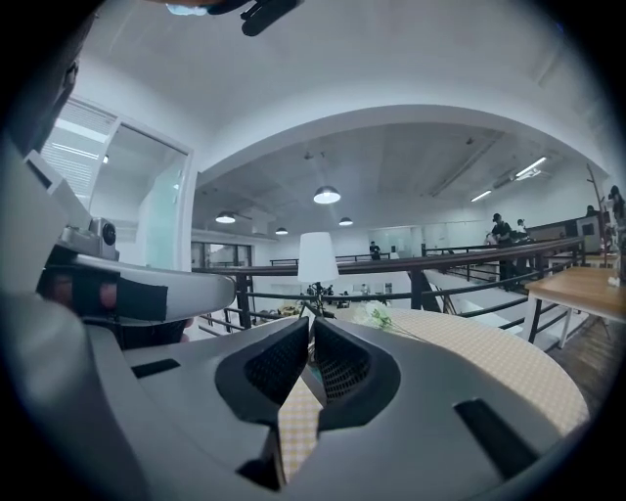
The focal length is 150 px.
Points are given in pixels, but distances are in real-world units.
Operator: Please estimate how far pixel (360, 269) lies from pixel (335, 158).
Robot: 118.0 inches
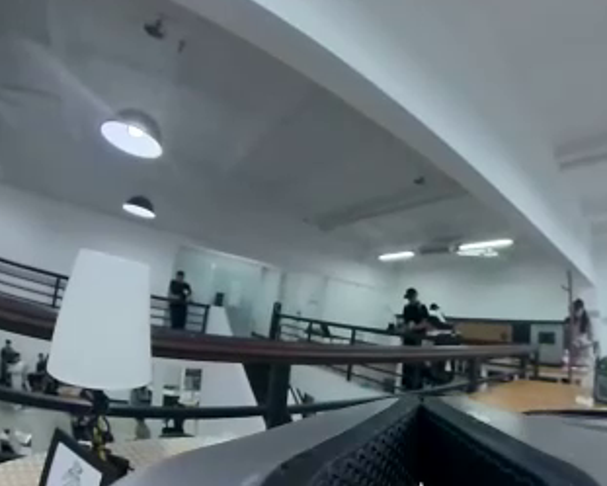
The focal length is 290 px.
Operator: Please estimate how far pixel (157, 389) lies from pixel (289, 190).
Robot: 157.9 inches
